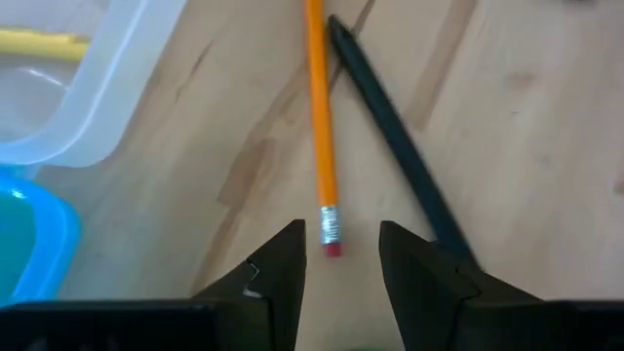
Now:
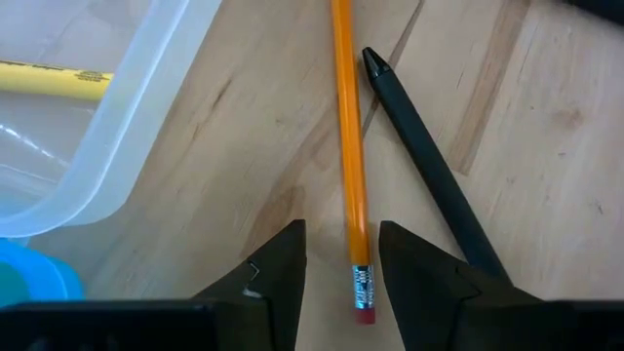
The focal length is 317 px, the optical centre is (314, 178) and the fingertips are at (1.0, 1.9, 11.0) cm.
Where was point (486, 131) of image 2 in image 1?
[443, 91]
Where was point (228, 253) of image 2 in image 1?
[206, 197]
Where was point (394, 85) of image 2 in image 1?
[357, 53]
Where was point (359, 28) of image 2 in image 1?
out of view
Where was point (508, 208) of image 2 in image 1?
[461, 162]
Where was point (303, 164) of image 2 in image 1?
[274, 119]
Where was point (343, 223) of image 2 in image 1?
[312, 172]
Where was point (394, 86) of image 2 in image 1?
[357, 54]
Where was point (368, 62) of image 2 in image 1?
[333, 29]
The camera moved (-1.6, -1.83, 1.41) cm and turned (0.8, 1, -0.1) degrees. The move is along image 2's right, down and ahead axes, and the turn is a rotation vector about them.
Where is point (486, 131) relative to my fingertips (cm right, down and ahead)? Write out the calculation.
In image 1: (443, 91)
Lens distortion: small
With the camera's turn undone = (443, 91) rotated by (-0.8, -1, 0.1) degrees = (436, 97)
Disparity in x = 436 - 486 = -50 px
Pixels from centre = 436 - 314 = 122 px
Depth = (focal length * move right - pixels from centre * move ahead) / disparity = (317 * (-1.6) - 122 * 1.41) / (-50) = (-507.2 - 172.02) / (-50) = -679.22 / (-50) = 13.6 cm
Right of the camera = (x - centre x) * depth / focal length = (486 - 314) * 13.6 / 317 = 7.4 cm
Down from the camera = (y - centre y) * depth / focal length = (131 - 178) * 13.6 / 317 = -2.0 cm
From the fingertips = (right, down, depth) - fingertips = (7.4, -2.0, 13.6) - (1.0, 1.9, 11.0) = (6.4, -3.9, 2.6) cm
Between the fingers? no
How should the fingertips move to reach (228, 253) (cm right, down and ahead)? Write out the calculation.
In image 1: (206, 197)
Lens distortion: small
With the camera's turn undone = (206, 197) rotated by (-0.8, -1, 0.1) degrees = (200, 201)
Disparity in y = 201 - 253 = -52 px
Pixels from centre = 201 - 178 = 23 px
Depth = (focal length * move down - pixels from centre * move ahead) / disparity = (317 * (-1.83) - 23 * 1.41) / (-52) = (-580.11 - 32.43) / (-52) = -612.54 / (-52) = 11.8 cm
Right of the camera = (x - centre x) * depth / focal length = (228 - 314) * 11.8 / 317 = -3.2 cm
Down from the camera = (y - centre y) * depth / focal length = (253 - 178) * 11.8 / 317 = 2.8 cm
From the fingertips = (right, down, depth) - fingertips = (-3.2, 2.8, 11.8) - (1.0, 1.9, 11.0) = (-4.2, 0.9, 0.8) cm
Between the fingers? maybe
